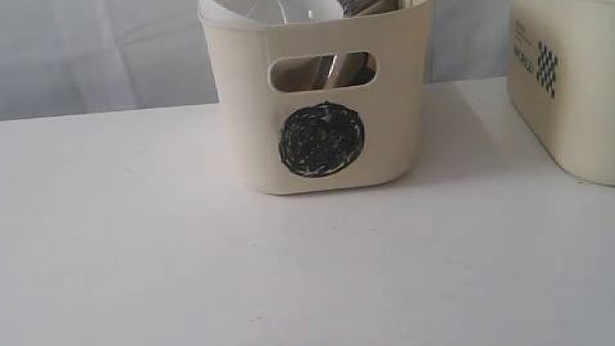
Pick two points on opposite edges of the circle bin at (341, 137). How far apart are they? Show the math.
Real size ≈ 15.8 cm
Opposite edges: (215, 82), (424, 60)
Size in pixels = √((424 − 215)² + (82 − 60)²) = 210 px
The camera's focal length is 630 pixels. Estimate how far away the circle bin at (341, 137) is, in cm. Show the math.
Depth = focal length × real size ÷ size in pixels = 630 × 15.8 ÷ 210 = 47.4 cm
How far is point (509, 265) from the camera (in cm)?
42.3
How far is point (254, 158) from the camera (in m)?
0.506
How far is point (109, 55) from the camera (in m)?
0.758
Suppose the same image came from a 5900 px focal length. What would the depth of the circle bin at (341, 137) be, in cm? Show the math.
Depth = focal length × real size ÷ size in pixels = 5900 × 15.8 ÷ 210 = 443.9 cm
